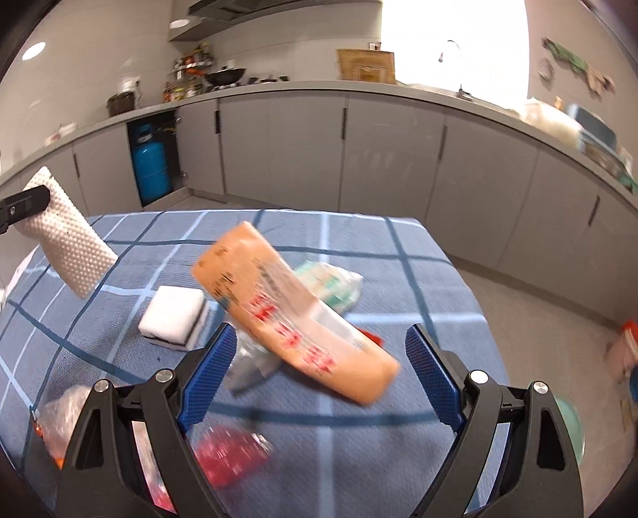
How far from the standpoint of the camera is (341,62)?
112.1cm

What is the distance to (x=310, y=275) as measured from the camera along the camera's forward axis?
224 millimetres

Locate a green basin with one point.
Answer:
(574, 426)

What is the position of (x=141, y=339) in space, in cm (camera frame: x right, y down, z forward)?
(-17.7, 7.7, 18.8)

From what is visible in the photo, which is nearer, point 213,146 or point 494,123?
point 494,123

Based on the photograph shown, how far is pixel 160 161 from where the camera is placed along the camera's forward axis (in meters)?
1.45

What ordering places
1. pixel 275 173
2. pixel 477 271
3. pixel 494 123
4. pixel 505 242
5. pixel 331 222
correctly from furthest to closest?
1. pixel 275 173
2. pixel 477 271
3. pixel 505 242
4. pixel 494 123
5. pixel 331 222

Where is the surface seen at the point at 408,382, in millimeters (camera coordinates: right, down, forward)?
(74, 100, 178)

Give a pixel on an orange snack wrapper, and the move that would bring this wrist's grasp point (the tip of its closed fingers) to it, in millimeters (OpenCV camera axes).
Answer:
(287, 311), offset (-23, -3, 36)

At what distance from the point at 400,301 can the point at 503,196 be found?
930 mm

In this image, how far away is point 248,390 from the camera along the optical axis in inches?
6.67

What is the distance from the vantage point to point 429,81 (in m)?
1.07

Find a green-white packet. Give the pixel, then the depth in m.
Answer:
(335,285), 0.220 m

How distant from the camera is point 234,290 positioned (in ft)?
0.50

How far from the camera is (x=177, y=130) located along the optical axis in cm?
140.7

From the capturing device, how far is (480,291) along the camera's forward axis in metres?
0.97

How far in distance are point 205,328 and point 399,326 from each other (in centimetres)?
18.8

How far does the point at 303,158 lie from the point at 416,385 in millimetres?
1169

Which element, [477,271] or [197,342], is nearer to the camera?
[197,342]

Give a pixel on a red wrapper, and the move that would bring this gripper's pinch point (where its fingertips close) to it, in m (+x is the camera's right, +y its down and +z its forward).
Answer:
(231, 450), offset (-0.055, 0.079, -0.019)

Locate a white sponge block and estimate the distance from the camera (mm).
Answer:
[174,313], 190 mm

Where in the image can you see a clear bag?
(60, 414)

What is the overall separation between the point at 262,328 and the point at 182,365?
0.256ft
